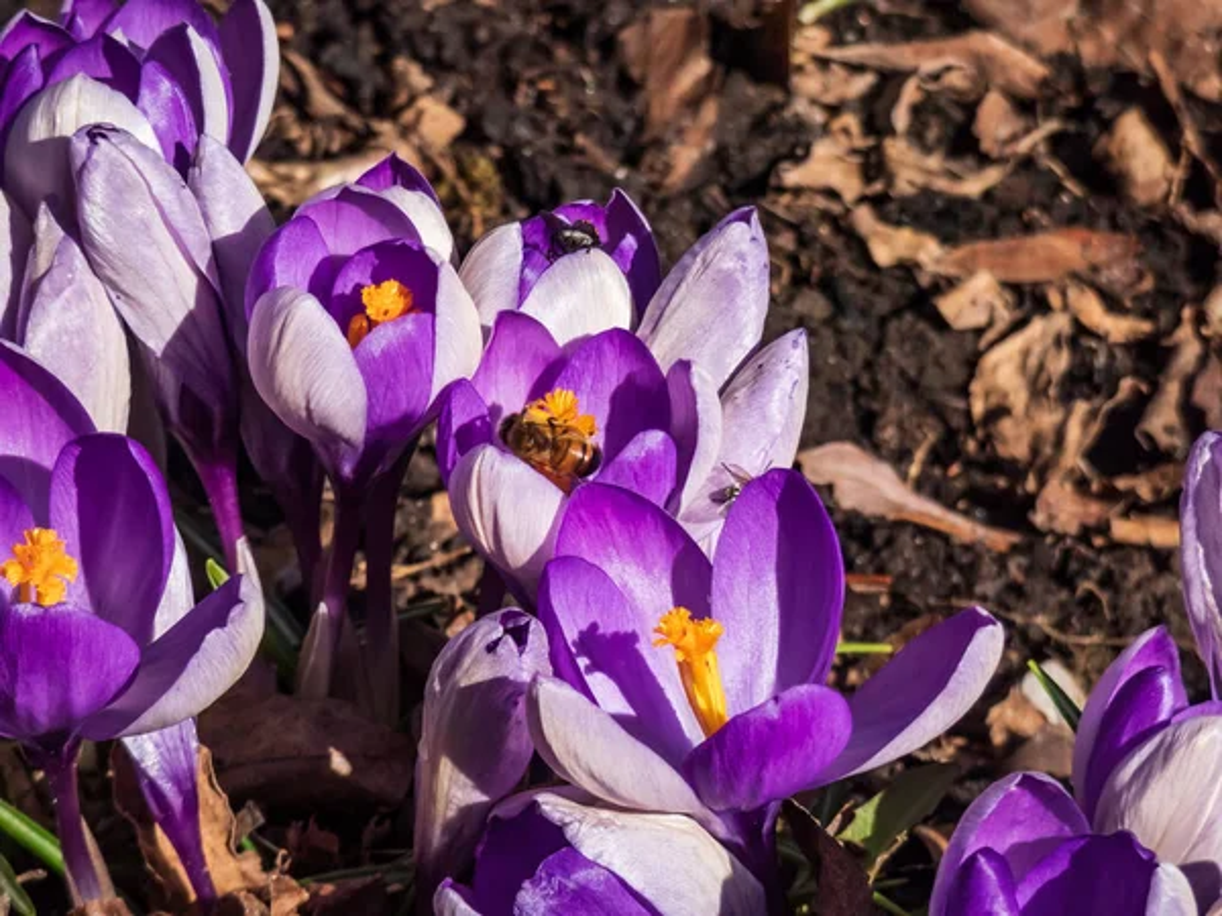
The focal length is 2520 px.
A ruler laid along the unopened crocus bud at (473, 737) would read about 39 millimetres.
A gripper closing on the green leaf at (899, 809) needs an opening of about 7 millimetres.
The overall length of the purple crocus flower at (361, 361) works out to 74 millimetres.
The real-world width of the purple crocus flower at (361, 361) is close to 31 millimetres.
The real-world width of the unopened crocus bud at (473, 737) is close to 14 millimetres.
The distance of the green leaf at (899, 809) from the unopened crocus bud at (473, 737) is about 100 millimetres.
